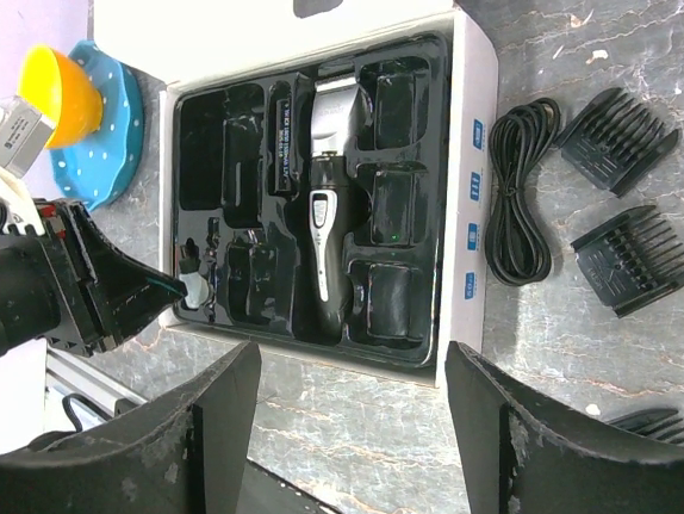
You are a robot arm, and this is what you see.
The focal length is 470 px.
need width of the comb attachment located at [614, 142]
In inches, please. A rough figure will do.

around 2 inches

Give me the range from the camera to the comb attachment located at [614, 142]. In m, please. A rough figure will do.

around 0.25 meters

